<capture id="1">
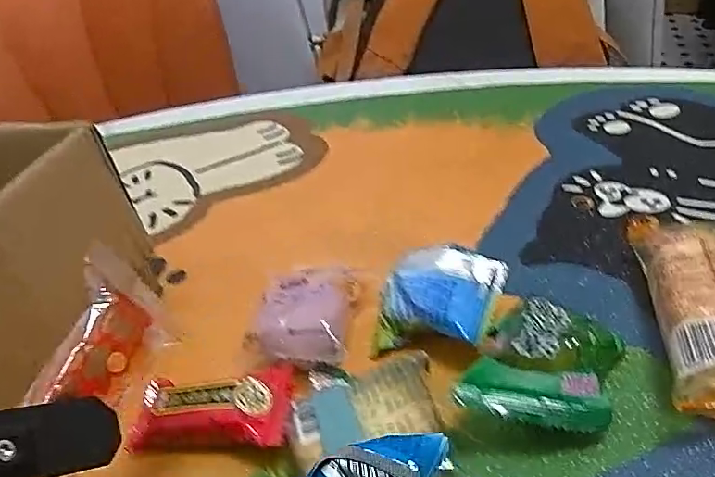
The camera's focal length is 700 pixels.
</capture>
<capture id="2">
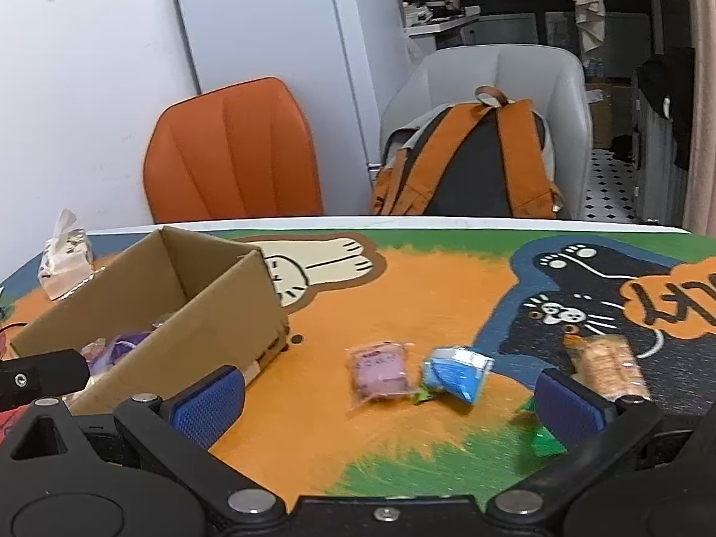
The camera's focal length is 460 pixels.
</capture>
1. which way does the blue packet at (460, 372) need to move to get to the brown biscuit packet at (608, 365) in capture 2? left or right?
right
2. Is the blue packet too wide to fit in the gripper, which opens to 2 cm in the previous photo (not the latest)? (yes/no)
Yes.
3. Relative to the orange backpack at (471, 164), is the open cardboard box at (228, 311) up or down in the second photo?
down
